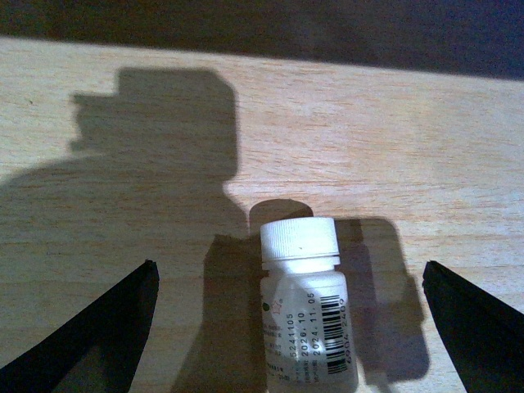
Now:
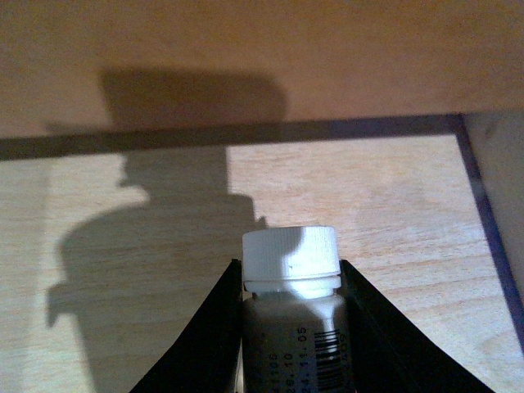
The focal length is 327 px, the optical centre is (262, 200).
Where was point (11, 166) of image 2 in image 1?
out of view
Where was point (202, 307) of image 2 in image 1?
on the gripper
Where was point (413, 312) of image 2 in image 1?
hidden
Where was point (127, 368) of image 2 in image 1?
hidden
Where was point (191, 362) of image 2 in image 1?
on the gripper
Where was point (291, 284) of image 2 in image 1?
moved
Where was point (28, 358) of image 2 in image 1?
out of view
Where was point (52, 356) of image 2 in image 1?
out of view
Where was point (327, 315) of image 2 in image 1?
moved
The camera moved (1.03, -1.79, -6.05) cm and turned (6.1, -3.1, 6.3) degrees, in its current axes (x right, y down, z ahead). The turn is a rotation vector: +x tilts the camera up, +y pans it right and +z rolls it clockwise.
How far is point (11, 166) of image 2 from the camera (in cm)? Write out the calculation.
In image 1: out of view, so can't triangulate
Depth by eye ≈ 20.3 cm
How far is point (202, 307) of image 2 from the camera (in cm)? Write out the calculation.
In image 1: it moves with the camera, so can't triangulate
Depth by eye ≈ 7.7 cm
